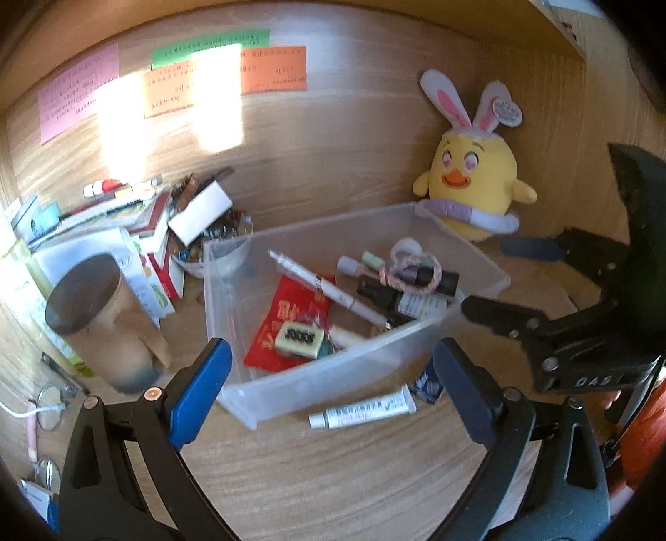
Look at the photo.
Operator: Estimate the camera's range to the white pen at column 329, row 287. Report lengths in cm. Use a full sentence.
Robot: In camera coordinates, the white pen at column 329, row 287 has a depth of 23.8 centimetres.
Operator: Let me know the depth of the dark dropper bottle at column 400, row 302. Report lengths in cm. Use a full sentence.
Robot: The z-distance from the camera to the dark dropper bottle at column 400, row 302 is 22.7 centimetres.
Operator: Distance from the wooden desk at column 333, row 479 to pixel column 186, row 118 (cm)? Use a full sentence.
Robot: From pixel column 186, row 118 to the wooden desk at column 333, row 479 it is 39.1 centimetres.
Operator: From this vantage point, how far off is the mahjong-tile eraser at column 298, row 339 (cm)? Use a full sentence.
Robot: Measured from the camera, the mahjong-tile eraser at column 298, row 339 is 18.9 centimetres away.
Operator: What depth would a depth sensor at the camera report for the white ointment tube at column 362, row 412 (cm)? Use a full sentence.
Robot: The white ointment tube at column 362, row 412 has a depth from the camera of 17.3 centimetres.
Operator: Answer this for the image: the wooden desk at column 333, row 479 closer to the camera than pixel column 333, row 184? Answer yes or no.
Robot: yes
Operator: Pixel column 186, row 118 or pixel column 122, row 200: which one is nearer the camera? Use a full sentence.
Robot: Comparing pixel column 186, row 118 with pixel column 122, row 200, the nearer to the camera is pixel column 122, row 200.
